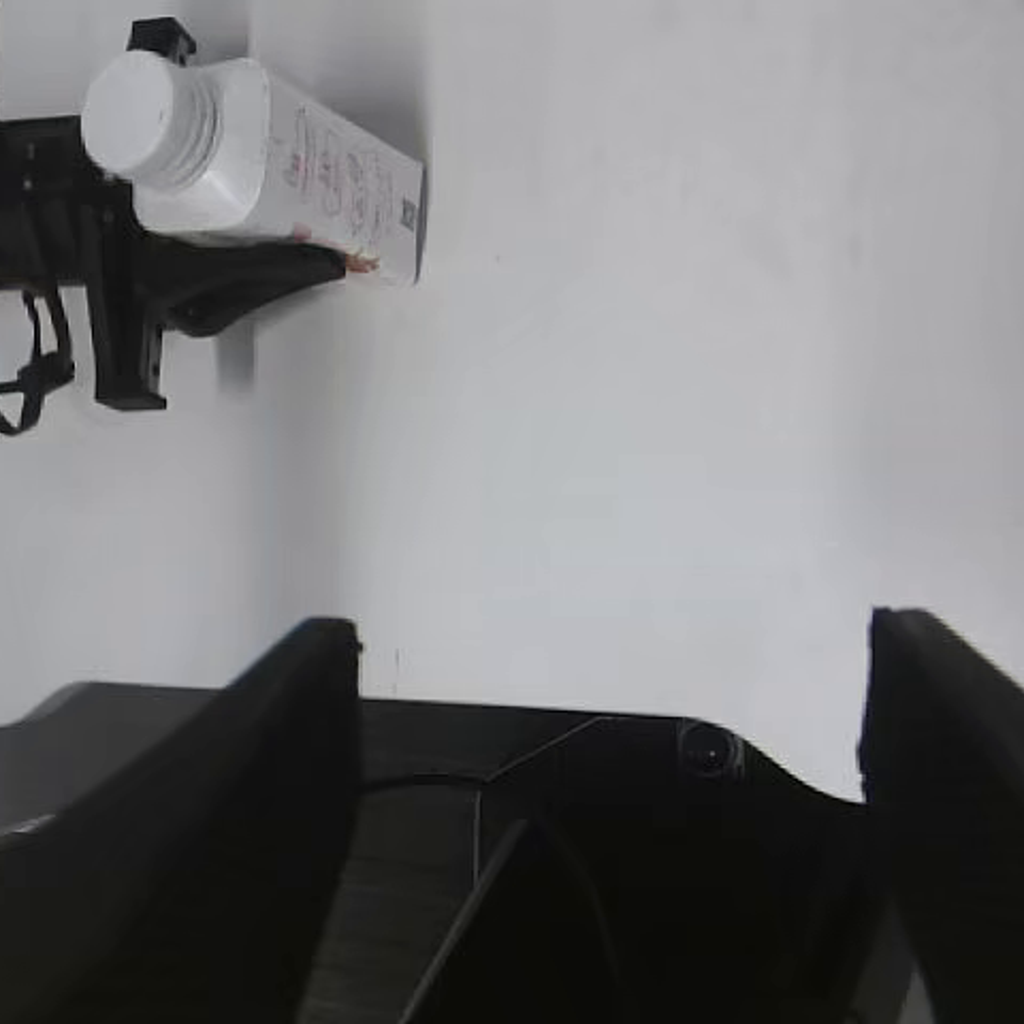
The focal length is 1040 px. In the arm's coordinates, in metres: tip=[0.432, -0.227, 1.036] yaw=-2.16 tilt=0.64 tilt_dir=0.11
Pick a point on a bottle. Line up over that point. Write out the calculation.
Bottle: at (257, 148)
Where the gripper would land: (924, 582)
Offset right in the image ≈ -0.191 m
Offset up in the image ≈ 0.140 m
Image right, in the arm's axes = (cos(yaw), sin(yaw)) = (cos(-2.16), sin(-2.16)) = (-0.556, -0.831)
Image up, in the arm's axes = (-sin(yaw), cos(yaw)) = (0.831, -0.556)
Move = offset right × image right + offset up × image up = -0.191 × (-0.556, -0.831) + 0.140 × (0.831, -0.556) = (0.223, 0.081) m
Goal = tip + move = (0.432, -0.227) + (0.223, 0.081) = (0.655, -0.146) m
Distance to move = √(0.223² + 0.081²) = 0.237 m
Lined up already (within 0.02 m)? 0.237 ≥ 0.02, so no
